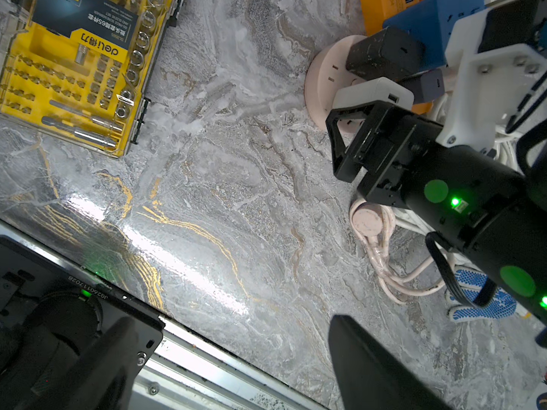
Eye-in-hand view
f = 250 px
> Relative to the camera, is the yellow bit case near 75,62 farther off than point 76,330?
No
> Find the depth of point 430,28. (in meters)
0.254 metres
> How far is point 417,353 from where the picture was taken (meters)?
0.480 metres
